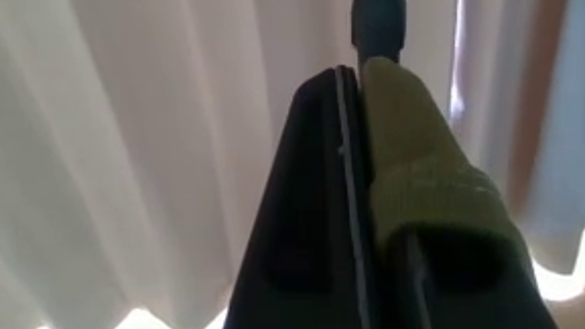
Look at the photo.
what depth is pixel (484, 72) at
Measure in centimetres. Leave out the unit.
66.0
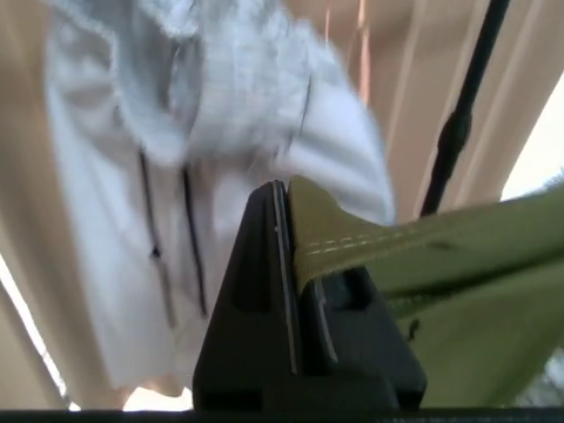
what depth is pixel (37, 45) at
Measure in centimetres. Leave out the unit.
40.0
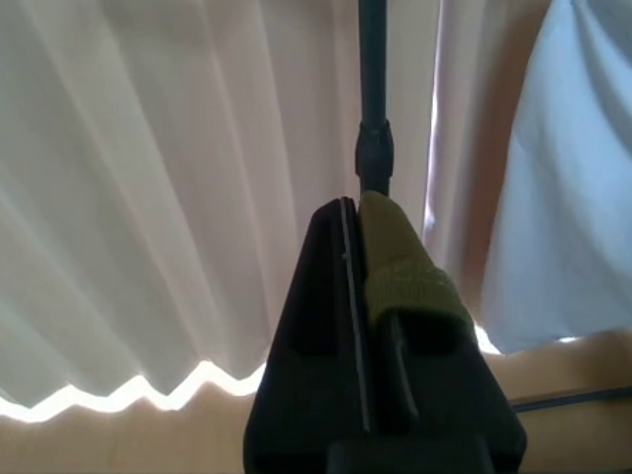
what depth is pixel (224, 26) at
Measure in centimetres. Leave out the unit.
47.9
